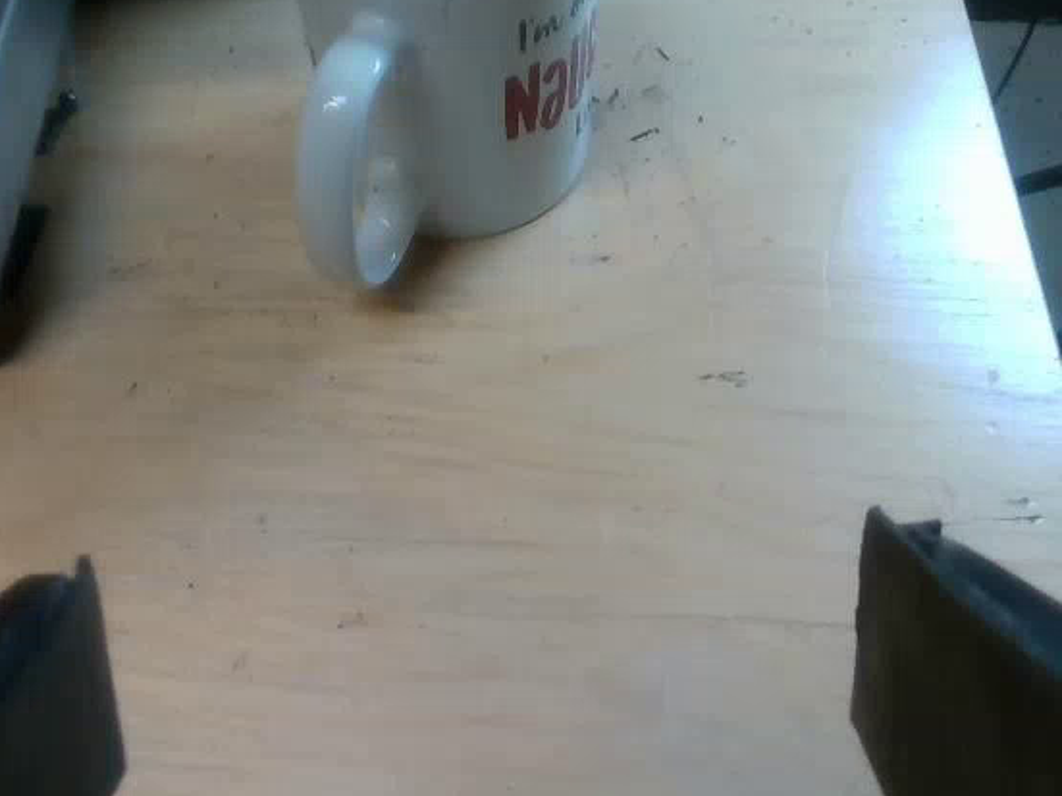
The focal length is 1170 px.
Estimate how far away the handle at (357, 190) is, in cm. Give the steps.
Real size ~ 6.5 cm
Endpoints: (339, 40), (370, 287)
Size in the image = sqrt((370 - 339)**2 + (287 - 40)**2) = 249 px
Distance = focal length * real size / size in the image = 1170 * 6.5 / 249 = 30.5 cm
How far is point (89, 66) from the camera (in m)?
0.40
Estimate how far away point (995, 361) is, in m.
0.32
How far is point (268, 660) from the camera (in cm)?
28.6
